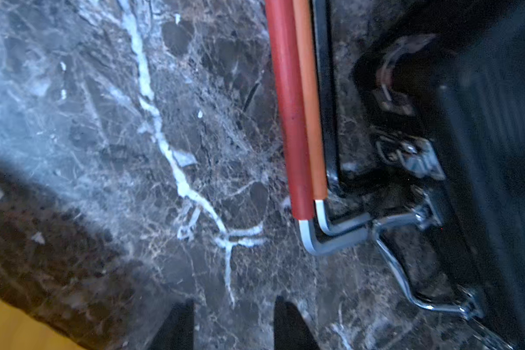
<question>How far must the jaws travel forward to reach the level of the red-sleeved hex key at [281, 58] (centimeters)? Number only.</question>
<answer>9.6</answer>
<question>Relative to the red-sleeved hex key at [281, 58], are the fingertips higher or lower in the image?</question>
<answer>lower</answer>
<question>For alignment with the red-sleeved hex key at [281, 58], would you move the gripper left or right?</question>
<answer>right</answer>
